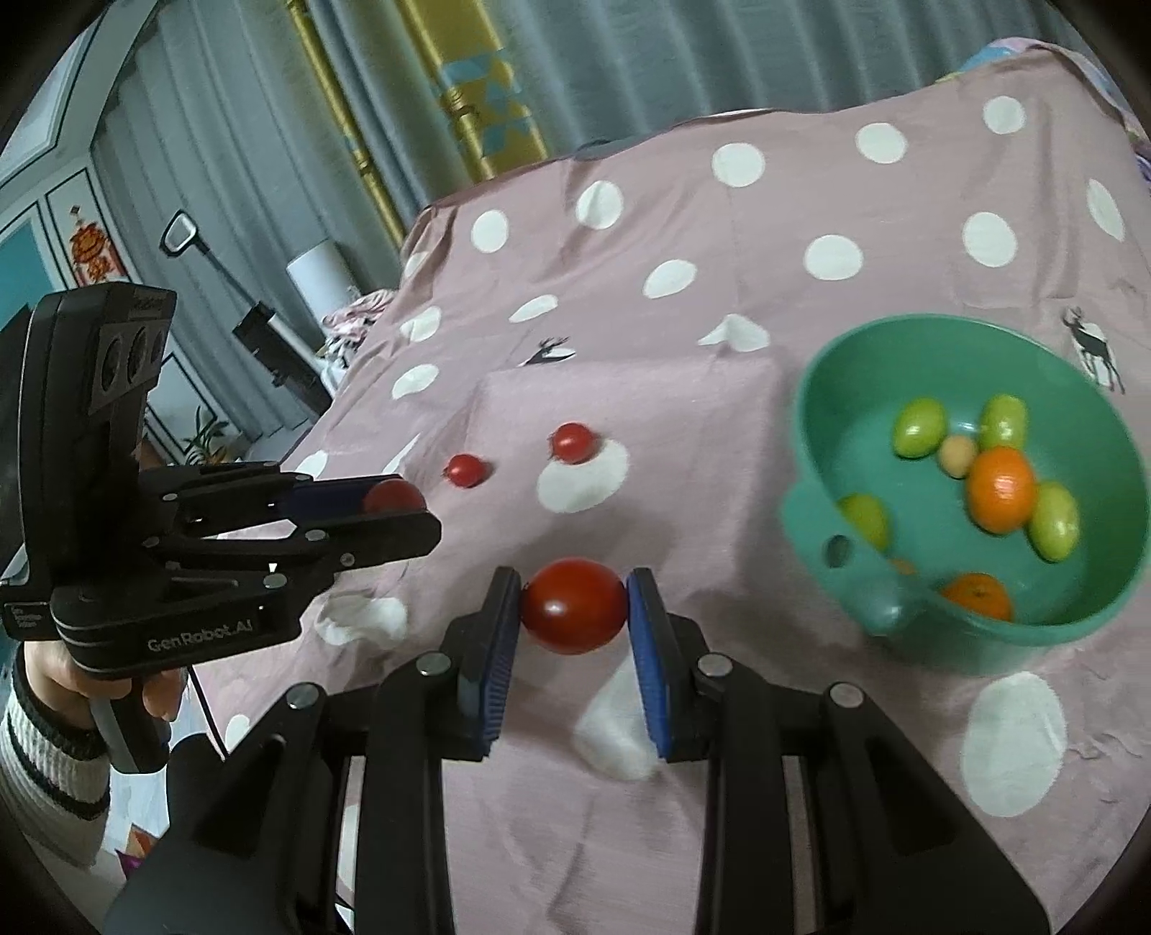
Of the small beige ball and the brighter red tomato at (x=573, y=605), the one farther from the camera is the small beige ball.
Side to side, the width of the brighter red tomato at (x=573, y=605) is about 26 mm.
